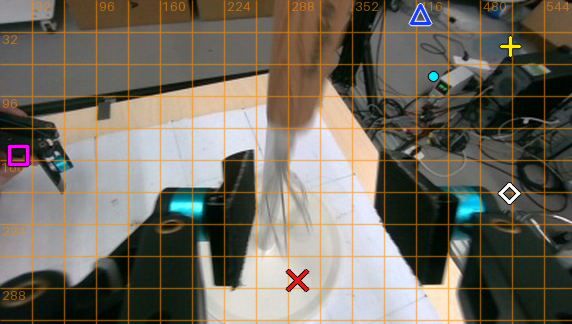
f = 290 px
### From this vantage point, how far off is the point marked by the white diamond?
~1.29 metres

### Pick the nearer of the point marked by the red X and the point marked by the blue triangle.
The point marked by the red X

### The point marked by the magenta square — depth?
~0.30 metres

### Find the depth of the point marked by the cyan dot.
~1.72 metres

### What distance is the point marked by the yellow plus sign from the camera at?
~1.99 metres

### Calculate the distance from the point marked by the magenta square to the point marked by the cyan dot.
~1.89 metres

